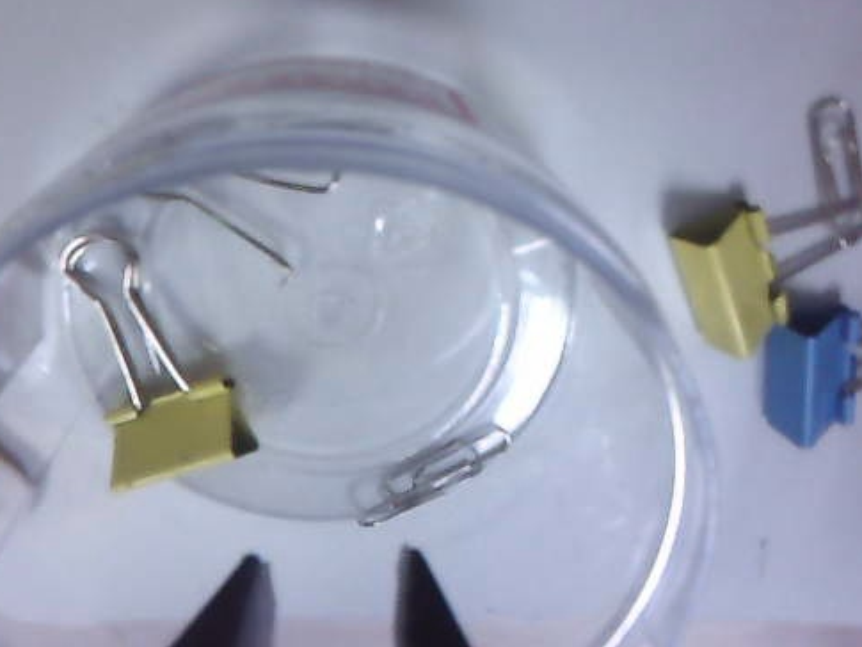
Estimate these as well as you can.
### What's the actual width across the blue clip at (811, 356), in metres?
About 0.018 metres.

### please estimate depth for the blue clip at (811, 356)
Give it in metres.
About 0.155 metres.

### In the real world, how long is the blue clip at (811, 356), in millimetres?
About 27 millimetres.

